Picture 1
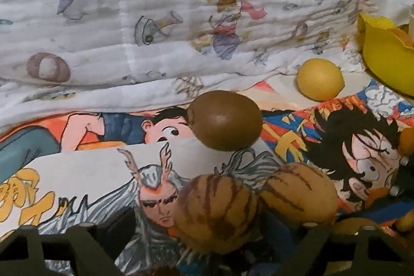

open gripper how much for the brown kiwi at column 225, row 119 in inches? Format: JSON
{"value_in": 2.6}
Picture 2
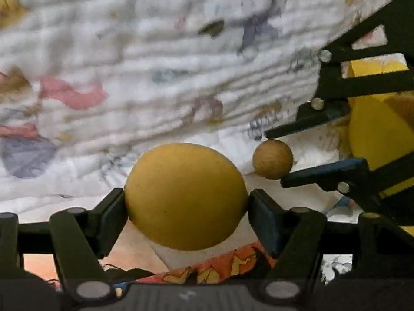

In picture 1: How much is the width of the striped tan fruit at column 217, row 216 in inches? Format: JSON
{"value_in": 1.8}
